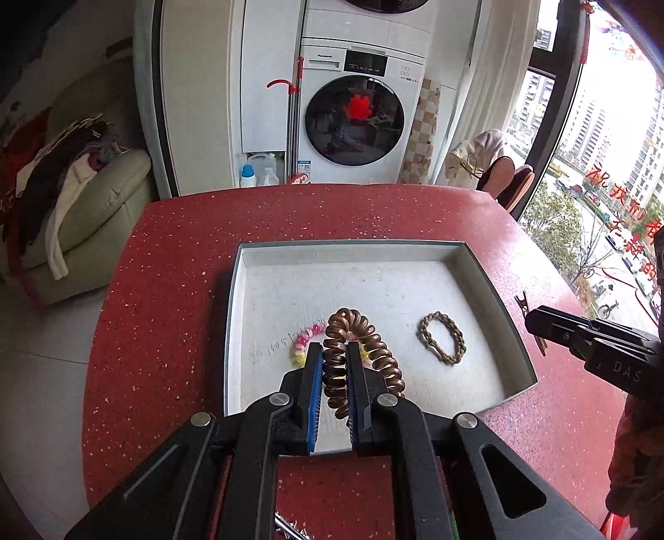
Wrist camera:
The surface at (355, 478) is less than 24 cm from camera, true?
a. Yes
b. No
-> a
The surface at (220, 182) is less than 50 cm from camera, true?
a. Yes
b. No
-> b
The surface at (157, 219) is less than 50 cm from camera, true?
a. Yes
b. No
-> a
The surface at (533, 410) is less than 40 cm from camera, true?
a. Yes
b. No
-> a
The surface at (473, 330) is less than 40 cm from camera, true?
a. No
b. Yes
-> b
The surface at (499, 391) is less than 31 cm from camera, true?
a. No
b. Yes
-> b
